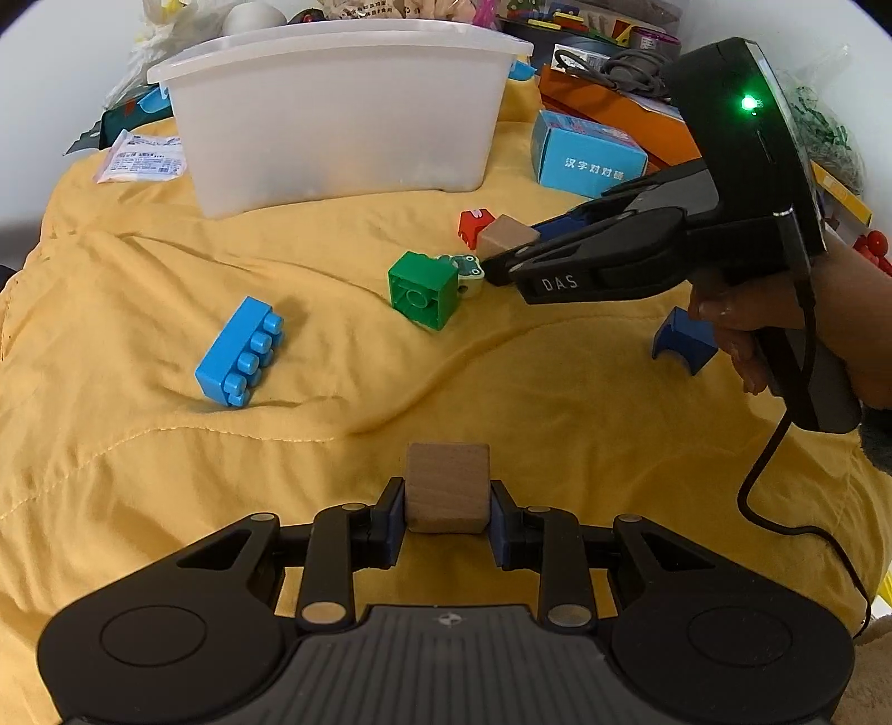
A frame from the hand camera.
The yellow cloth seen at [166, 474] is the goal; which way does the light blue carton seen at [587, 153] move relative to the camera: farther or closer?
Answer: Closer.
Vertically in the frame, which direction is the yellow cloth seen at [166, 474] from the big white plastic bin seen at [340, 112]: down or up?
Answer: Down.
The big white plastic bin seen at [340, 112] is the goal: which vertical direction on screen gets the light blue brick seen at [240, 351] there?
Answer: Up.
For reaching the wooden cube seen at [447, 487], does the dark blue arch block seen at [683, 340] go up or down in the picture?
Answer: Down.
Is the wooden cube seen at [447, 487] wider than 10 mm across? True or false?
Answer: True.
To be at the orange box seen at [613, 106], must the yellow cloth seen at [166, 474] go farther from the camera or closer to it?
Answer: Farther.
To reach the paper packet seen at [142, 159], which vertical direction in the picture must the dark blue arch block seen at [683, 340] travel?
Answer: Up.
